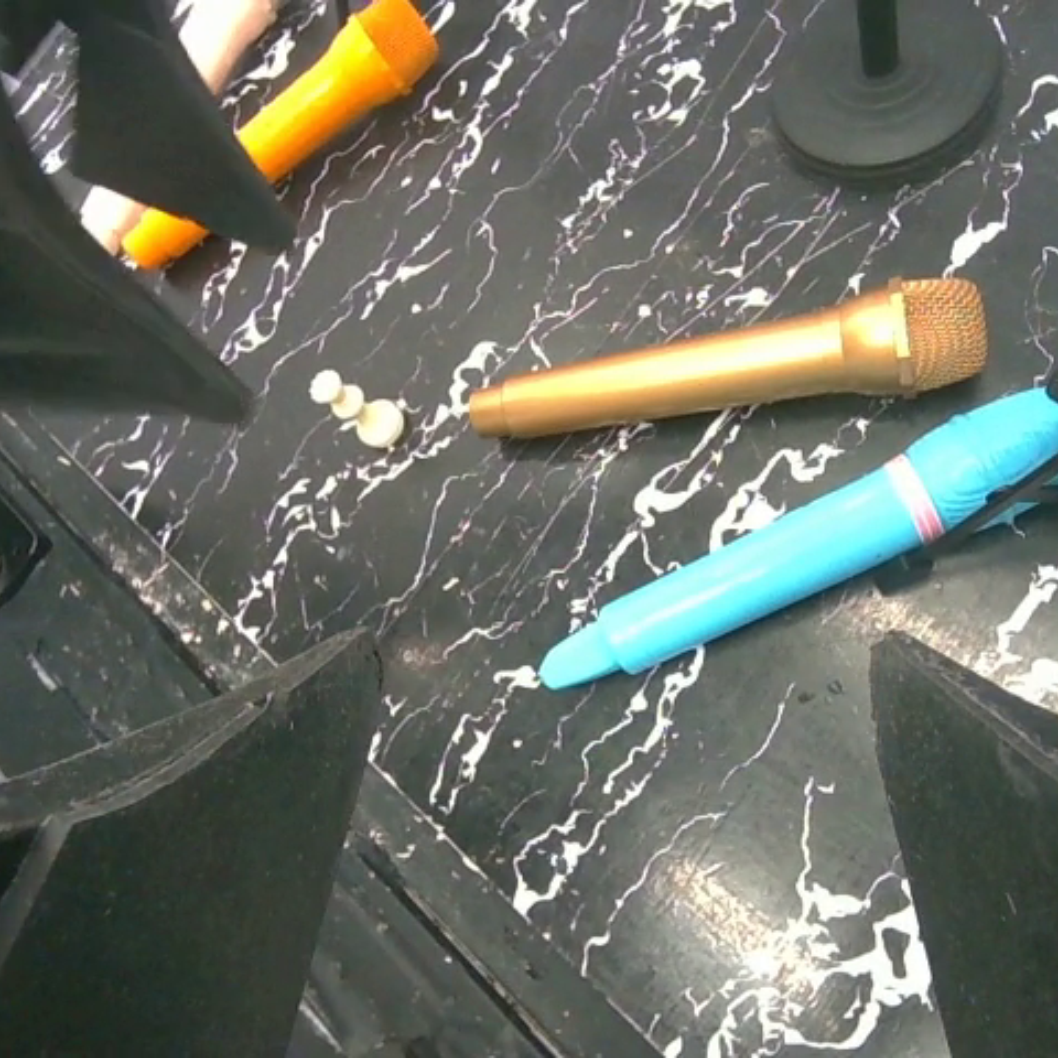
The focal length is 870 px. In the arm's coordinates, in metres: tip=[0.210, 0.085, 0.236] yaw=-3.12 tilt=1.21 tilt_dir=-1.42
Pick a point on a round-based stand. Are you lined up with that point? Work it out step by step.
Round-based stand: at (895, 126)
Going straight down, the gripper lands at: (798, 756)
Gap right in the image ≈ 0.065 m
Gap up in the image ≈ 0.281 m
Image right, in the arm's axes = (cos(yaw), sin(yaw)) = (cos(-3.12), sin(-3.12)) = (-1.000, -0.022)
Image up, in the arm's axes = (-sin(yaw), cos(yaw)) = (0.022, -1.000)
Move = gap right × image right + gap up × image up = 0.065 × (-1.000, -0.022) + 0.281 × (0.022, -1.000) = (-0.059, -0.282) m
Goal = tip + move = (0.210, 0.085) + (-0.059, -0.282) = (0.151, -0.197) m
Distance to move = √((-0.059)² + (-0.282)²) = 0.288 m
Lined up (within 0.02 m)? 0.288 ≥ 0.02, so no
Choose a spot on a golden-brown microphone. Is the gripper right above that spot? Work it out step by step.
Golden-brown microphone: at (909, 336)
Going straight down, the gripper lands at: (798, 756)
Gap right in the image ≈ 0.058 m
Gap up in the image ≈ 0.155 m
Image right, in the arm's axes = (cos(yaw), sin(yaw)) = (cos(-3.12), sin(-3.12)) = (-1.000, -0.022)
Image up, in the arm's axes = (-sin(yaw), cos(yaw)) = (0.022, -1.000)
Move = gap right × image right + gap up × image up = 0.058 × (-1.000, -0.022) + 0.155 × (0.022, -1.000) = (-0.055, -0.156) m
Goal = tip + move = (0.210, 0.085) + (-0.055, -0.156) = (0.155, -0.071) m
Distance to move = √((-0.055)² + (-0.156)²) = 0.165 m
Lined up (within 0.02 m)? 0.165 ≥ 0.02, so no
